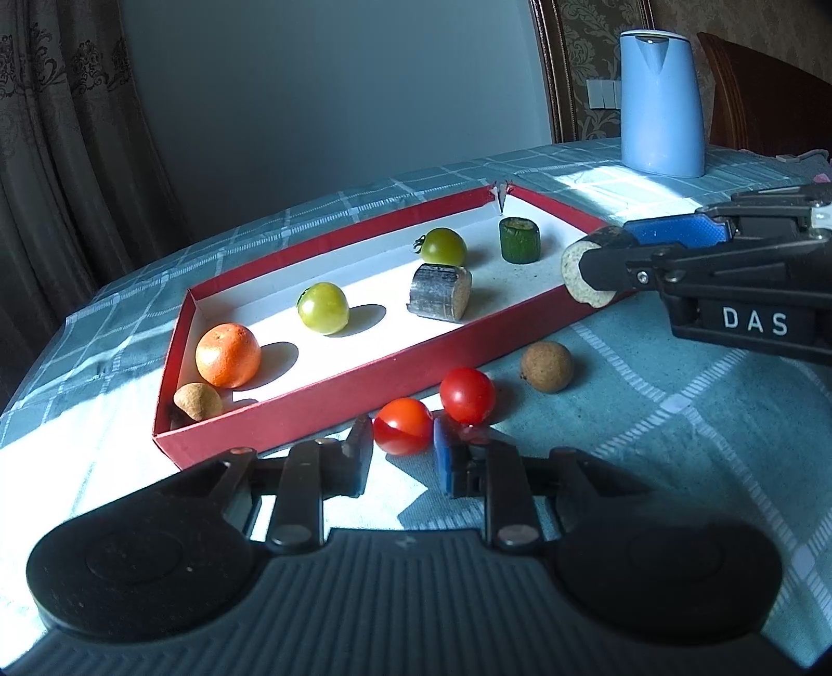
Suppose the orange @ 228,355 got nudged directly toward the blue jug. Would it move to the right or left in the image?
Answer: right
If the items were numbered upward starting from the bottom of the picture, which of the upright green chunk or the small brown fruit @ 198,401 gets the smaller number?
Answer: the small brown fruit
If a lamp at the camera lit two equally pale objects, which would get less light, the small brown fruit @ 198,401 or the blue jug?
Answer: the blue jug
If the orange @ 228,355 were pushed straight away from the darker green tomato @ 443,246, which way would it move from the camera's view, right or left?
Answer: left
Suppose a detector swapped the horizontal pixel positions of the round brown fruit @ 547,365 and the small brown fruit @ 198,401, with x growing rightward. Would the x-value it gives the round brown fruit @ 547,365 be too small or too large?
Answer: too small
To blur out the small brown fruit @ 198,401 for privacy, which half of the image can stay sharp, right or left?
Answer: right
